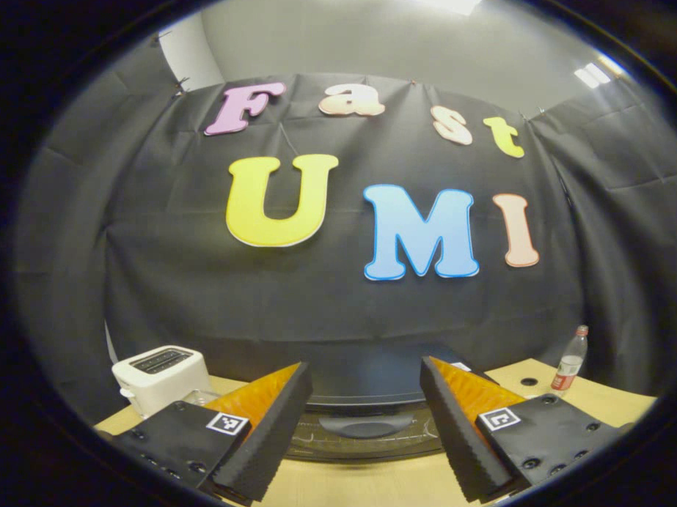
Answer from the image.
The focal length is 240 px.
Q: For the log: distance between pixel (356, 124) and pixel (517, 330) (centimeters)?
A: ~103.6cm
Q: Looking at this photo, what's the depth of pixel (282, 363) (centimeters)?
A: ~61.5cm
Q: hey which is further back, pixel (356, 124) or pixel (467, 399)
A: pixel (356, 124)
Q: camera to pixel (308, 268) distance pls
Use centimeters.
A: ~64.9cm
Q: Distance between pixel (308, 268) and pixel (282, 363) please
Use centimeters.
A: ~33.7cm
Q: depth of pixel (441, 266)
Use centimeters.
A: ~66.6cm
